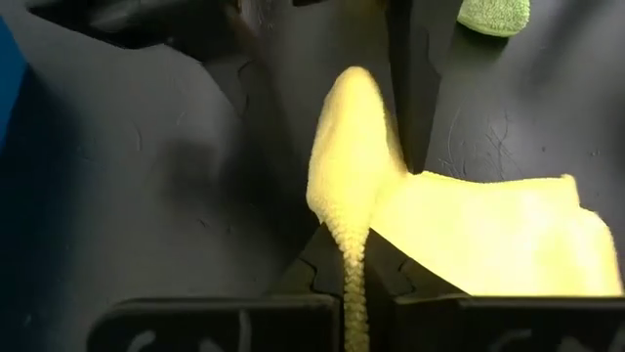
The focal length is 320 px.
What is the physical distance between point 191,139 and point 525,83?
0.26 m

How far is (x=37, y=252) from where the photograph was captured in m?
0.14

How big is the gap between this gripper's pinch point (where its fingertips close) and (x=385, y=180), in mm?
24

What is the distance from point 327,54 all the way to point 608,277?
0.21m

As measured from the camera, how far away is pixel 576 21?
0.32 meters

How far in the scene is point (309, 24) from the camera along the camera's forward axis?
0.798 feet

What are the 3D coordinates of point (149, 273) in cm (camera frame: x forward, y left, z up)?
(14.4, 7.6, -4.3)

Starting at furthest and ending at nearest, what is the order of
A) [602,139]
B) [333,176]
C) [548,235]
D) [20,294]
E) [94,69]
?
[602,139] > [94,69] > [548,235] > [20,294] > [333,176]

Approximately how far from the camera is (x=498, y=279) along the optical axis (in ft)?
0.49

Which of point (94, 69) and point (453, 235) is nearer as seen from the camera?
point (453, 235)

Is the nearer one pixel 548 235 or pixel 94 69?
pixel 548 235

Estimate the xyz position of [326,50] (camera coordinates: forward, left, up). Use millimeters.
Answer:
(233, -9, 95)

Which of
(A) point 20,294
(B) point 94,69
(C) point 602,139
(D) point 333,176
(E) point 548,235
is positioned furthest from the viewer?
(C) point 602,139

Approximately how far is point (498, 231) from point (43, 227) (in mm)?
222

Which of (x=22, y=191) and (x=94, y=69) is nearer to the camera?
(x=22, y=191)

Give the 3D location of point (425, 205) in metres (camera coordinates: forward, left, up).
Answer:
(0.163, -0.057, -0.014)

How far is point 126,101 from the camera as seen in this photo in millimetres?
185

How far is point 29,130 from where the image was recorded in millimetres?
166

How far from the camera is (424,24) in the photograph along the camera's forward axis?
0.10 metres

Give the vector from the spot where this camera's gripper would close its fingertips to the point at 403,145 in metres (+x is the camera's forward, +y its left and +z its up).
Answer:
(0.009, -0.023, 0.032)

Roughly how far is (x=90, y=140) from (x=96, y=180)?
2.5 centimetres

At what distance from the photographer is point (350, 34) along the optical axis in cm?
24.6

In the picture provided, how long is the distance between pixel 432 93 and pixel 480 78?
176mm

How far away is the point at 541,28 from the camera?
298 mm

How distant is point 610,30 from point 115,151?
1.479ft

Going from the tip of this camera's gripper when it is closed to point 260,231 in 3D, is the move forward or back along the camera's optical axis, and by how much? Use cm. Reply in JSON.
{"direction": "forward", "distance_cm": 5.3}

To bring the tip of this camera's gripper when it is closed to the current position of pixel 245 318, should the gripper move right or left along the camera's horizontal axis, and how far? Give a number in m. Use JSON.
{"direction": "left", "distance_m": 0.018}
